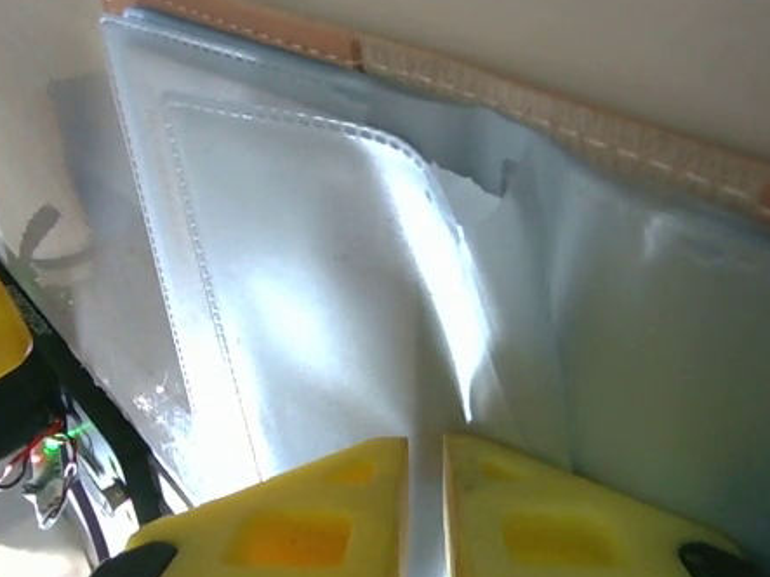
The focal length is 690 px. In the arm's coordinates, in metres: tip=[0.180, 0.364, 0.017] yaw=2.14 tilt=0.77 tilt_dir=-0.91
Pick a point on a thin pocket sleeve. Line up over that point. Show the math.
Thin pocket sleeve: pixel (388, 278)
Where the gripper would land: (438, 462)
Error right in the image: about -0.008 m
Error up in the image: about 0.028 m
Image right, in the arm's axes = (cos(yaw), sin(yaw)) = (cos(2.14), sin(2.14)) = (-0.539, 0.842)
Image up, in the arm's axes = (-sin(yaw), cos(yaw)) = (-0.842, -0.539)
Move = error right * image right + error up * image up = -0.008 * (-0.539, 0.842) + 0.028 * (-0.842, -0.539) = (-0.019, -0.022) m
New position = tip + move = (0.180, 0.364) + (-0.019, -0.022) = (0.161, 0.342) m
Length of the move = sqrt((-0.019)^2 + (-0.022)^2) = 0.029 m
Lined up already (within 0.02 m)? 0.029 >= 0.02, so no
